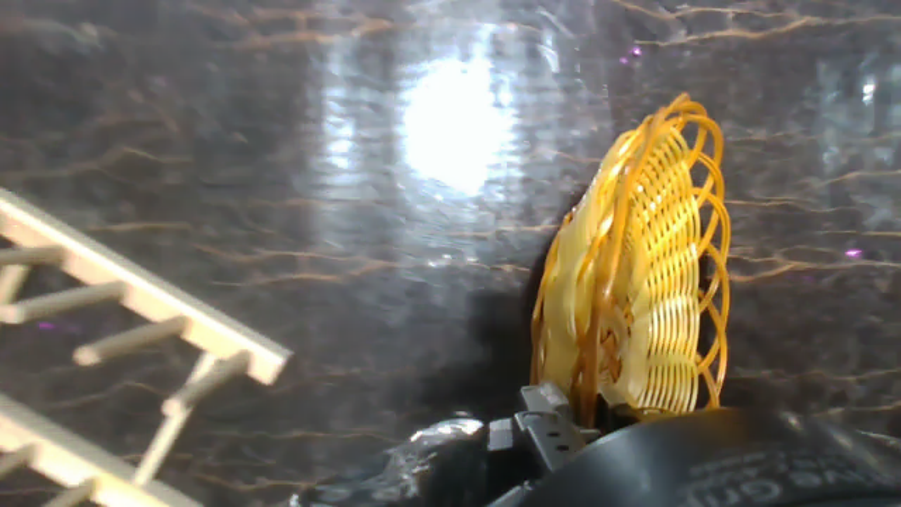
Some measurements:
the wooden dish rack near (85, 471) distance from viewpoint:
15.6 in
